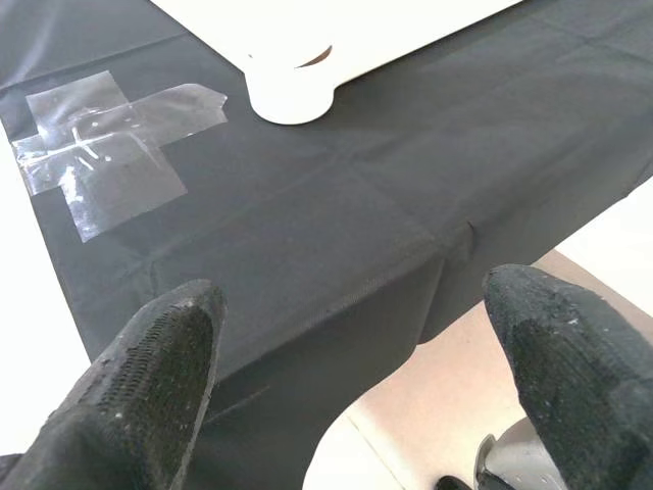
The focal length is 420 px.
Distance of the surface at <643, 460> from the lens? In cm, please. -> 5.7 centimetres
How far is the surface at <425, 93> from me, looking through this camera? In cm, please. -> 31.3 centimetres
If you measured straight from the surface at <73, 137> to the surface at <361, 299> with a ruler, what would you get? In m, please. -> 0.249 metres
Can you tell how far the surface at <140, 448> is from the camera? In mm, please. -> 61 millimetres
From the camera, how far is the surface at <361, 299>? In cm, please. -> 22.2 centimetres
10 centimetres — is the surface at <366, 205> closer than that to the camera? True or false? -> False
